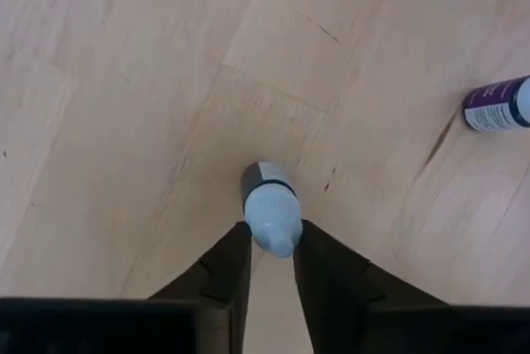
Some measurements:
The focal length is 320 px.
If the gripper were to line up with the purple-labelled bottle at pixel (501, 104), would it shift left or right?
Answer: Going by the photo, right.
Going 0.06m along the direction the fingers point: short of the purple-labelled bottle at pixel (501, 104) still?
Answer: no
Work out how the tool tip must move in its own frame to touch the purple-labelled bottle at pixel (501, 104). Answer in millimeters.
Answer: You'd move 91mm right, 42mm up and 25mm forward.
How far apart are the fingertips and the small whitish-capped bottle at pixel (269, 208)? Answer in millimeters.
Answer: It's 23mm.
